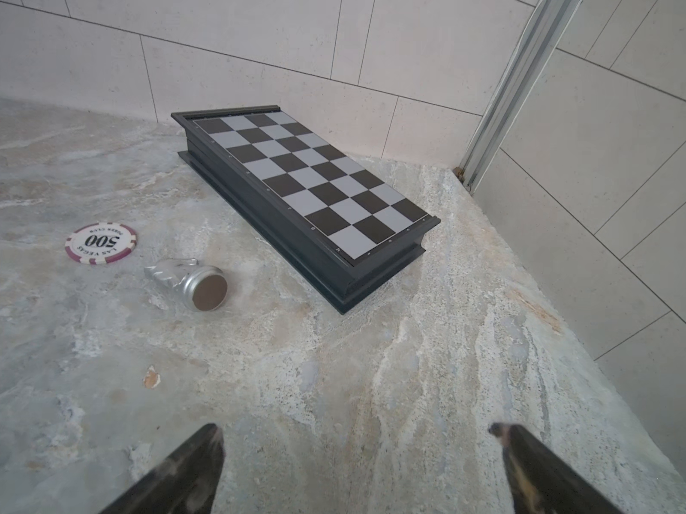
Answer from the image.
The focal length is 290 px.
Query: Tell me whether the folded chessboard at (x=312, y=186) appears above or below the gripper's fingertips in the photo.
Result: above
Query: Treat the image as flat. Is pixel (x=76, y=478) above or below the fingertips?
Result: below
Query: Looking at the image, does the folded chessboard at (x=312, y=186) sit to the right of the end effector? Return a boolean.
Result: false
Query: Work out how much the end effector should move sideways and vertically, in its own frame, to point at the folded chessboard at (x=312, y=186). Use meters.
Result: left 0.037 m and up 0.037 m
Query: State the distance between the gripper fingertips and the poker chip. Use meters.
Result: roughly 0.231 m
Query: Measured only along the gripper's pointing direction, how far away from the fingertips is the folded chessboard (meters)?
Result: roughly 0.206 m
